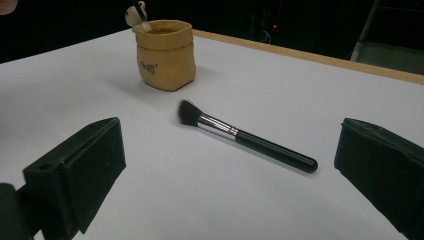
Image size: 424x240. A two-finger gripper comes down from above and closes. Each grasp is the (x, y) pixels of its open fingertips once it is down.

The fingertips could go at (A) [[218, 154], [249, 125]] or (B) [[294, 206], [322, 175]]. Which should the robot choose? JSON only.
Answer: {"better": "A", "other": "slips"}

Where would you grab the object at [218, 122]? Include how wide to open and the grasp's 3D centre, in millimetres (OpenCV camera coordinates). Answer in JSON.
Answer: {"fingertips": [[220, 153], [246, 126]], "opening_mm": 48, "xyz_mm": [22, 19, 214]}

